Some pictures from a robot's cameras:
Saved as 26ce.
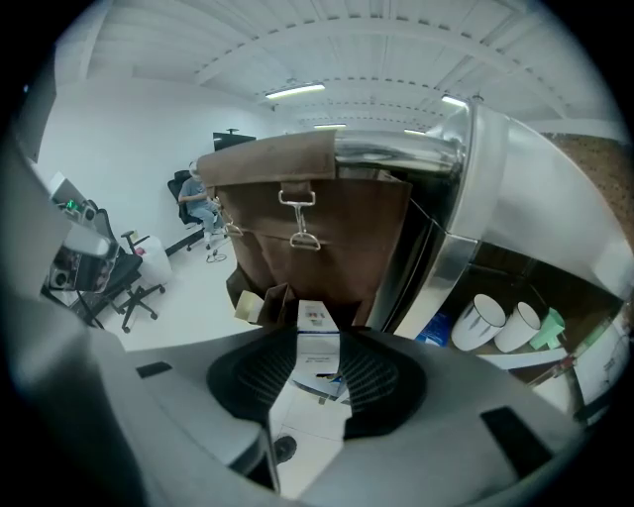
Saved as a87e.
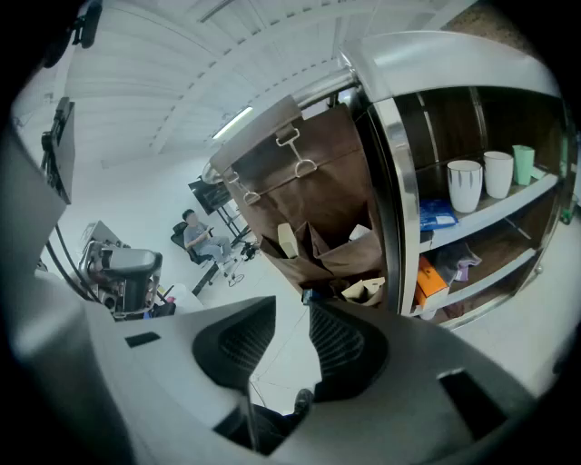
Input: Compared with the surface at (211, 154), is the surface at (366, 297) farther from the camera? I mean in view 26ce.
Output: Yes
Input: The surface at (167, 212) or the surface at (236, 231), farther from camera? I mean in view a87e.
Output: The surface at (236, 231)
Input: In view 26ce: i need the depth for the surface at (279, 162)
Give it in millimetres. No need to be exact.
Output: 98 mm
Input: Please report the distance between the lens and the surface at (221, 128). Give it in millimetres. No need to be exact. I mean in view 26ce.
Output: 2173 mm
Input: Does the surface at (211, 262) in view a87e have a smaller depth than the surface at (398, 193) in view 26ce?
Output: No
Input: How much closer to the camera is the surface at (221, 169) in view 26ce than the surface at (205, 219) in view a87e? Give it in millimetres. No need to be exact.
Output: 2779 mm
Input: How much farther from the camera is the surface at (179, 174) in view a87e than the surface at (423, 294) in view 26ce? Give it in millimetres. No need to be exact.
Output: 2417 mm
